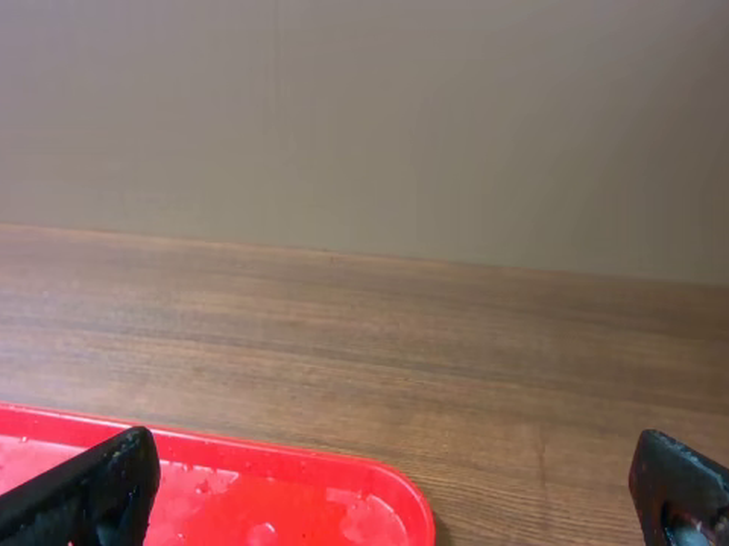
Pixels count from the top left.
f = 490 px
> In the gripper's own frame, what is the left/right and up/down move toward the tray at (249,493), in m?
It's 0.089 m to the left and 0.176 m down in the gripper's frame.
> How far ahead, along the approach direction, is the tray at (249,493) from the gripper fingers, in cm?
Still 14.2 cm.
